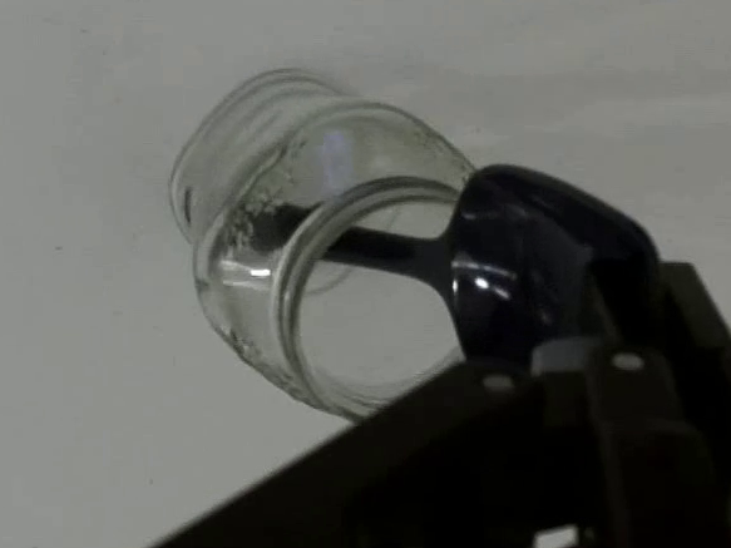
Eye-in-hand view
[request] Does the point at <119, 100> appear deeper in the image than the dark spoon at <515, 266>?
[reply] Yes.
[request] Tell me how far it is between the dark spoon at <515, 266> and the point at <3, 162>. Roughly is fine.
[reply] About 24 centimeters.
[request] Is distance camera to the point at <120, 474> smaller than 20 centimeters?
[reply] No.
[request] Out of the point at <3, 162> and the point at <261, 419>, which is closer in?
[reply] The point at <3, 162>.
